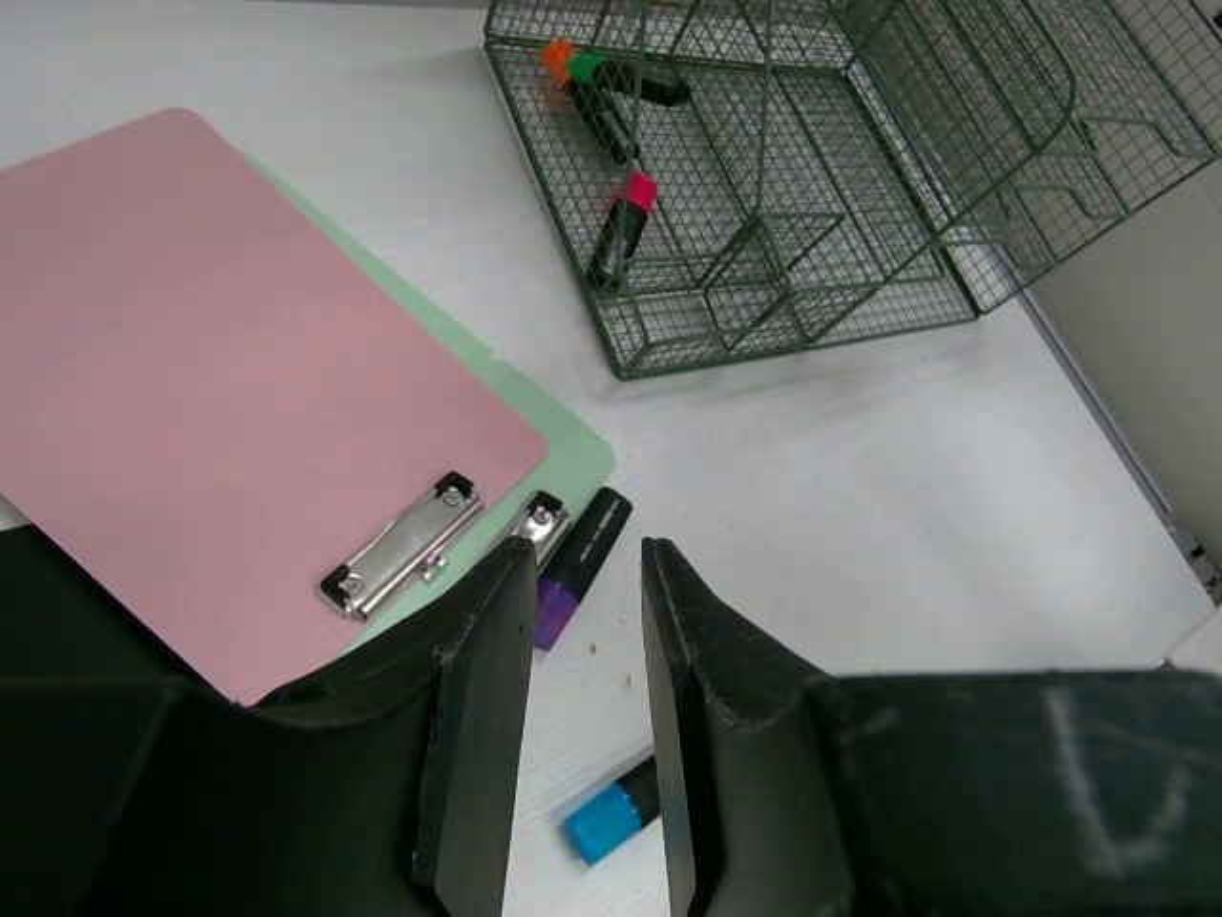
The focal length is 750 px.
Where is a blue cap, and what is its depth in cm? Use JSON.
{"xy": [604, 822], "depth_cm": 37.0}
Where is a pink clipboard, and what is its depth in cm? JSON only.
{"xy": [226, 409], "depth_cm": 38.4}
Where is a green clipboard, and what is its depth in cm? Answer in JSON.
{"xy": [579, 463], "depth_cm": 45.9}
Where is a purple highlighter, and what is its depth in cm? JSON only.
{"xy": [579, 558], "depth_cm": 42.0}
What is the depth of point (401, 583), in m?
0.384
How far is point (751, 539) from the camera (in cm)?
49.0
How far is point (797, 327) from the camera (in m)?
0.583
